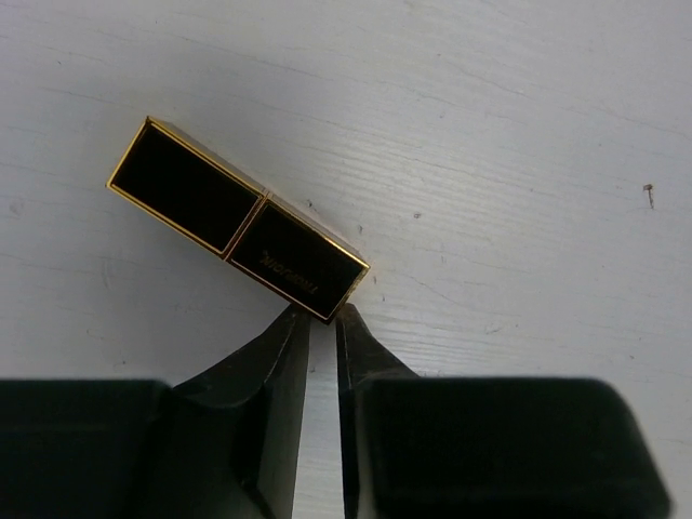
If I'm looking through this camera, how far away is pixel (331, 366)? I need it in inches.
Pixel (331, 366) sits about 6in away.
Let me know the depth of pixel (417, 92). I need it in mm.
I'd say 137mm.
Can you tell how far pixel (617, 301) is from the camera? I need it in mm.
164mm.
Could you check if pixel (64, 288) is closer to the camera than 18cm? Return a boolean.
True
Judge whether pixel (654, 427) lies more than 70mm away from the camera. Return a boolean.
True
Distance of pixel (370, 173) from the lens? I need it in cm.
Close to 14cm.
